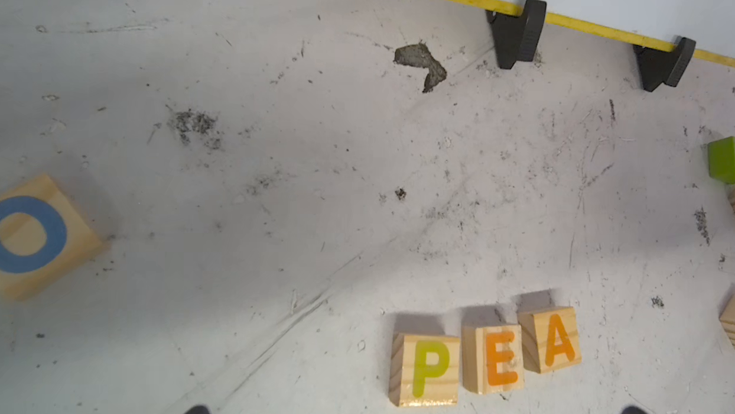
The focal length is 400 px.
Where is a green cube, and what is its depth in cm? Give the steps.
Location: (731, 154)
Edges: (729, 136), (733, 183)
Size in the image = √((733 - 729)² + (183 - 136)²) = 47 px
Real size ≈ 3.6 cm
Depth = focal length · real size / size in the image = 400 · 3.6 / 47 = 30.6 cm
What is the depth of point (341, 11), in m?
0.213
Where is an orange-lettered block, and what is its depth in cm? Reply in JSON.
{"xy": [490, 346], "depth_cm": 20.2}
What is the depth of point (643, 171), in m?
0.297
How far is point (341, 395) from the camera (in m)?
0.182
